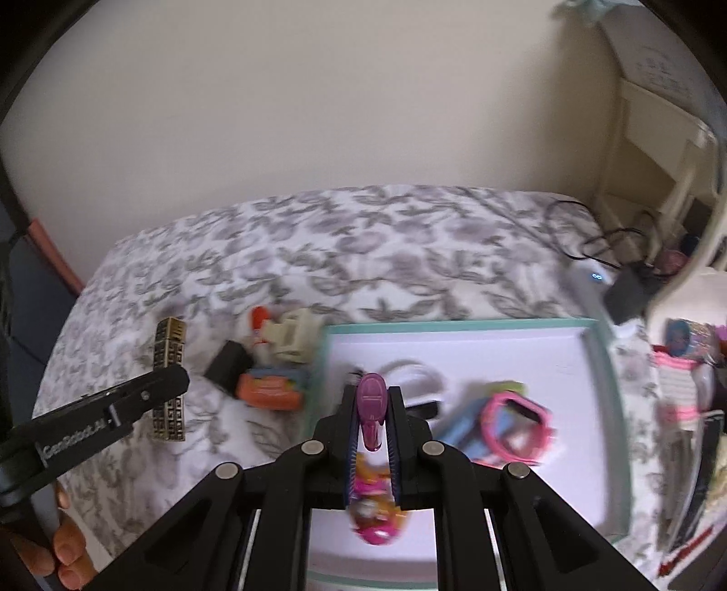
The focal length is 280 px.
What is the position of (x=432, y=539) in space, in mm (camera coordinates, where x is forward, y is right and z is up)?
(171, 52, -179)

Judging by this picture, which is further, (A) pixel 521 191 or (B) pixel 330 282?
(A) pixel 521 191

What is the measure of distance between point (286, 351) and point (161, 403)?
0.154 meters

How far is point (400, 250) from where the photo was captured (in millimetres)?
355

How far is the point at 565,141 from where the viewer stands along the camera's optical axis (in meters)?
0.340

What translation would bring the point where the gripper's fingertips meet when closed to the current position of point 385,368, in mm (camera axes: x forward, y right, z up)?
(137, 16, -11)

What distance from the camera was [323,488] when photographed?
64 millimetres

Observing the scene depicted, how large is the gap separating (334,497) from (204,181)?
2.176ft

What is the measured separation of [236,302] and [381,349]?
21.0 cm

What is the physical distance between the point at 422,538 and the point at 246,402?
206 millimetres

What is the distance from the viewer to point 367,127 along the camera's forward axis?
39.9 cm

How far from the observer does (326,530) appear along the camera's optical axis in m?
0.187

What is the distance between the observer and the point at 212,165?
46.3cm

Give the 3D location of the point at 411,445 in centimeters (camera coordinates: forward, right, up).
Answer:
(7.7, 1.3, -3.8)

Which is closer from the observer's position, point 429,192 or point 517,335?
point 517,335

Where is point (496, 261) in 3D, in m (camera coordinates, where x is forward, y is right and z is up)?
(0.321, 0.161, 0.074)

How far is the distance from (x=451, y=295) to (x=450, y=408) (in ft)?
0.412

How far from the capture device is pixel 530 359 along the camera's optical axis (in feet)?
0.808

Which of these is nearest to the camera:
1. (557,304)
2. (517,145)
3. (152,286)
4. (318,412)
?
(318,412)

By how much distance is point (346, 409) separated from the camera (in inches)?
3.95

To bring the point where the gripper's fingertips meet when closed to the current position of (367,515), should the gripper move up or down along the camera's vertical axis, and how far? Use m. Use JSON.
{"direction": "down", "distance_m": 0.104}

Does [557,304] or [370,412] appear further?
[557,304]

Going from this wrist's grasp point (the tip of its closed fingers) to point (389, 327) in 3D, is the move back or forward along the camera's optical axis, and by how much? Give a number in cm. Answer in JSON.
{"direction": "forward", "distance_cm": 13.4}

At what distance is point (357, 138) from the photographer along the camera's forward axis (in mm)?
415

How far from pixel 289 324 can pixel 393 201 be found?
10.54 inches

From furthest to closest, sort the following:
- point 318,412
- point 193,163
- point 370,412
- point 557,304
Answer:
point 193,163 > point 557,304 > point 318,412 > point 370,412

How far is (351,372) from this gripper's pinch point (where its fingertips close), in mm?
140
